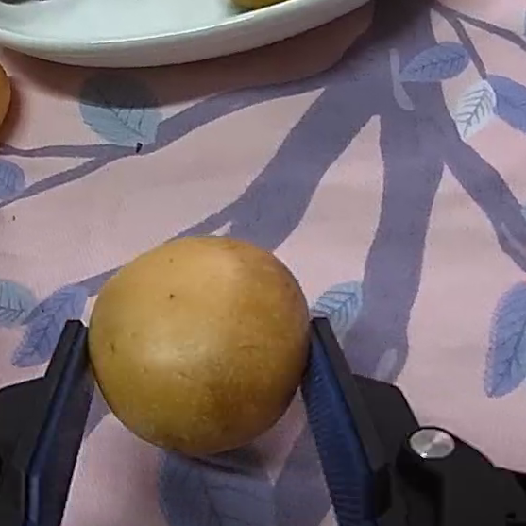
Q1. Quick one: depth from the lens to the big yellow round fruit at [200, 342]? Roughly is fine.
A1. 10 centimeters

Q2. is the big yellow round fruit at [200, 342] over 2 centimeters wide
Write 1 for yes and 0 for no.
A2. 1

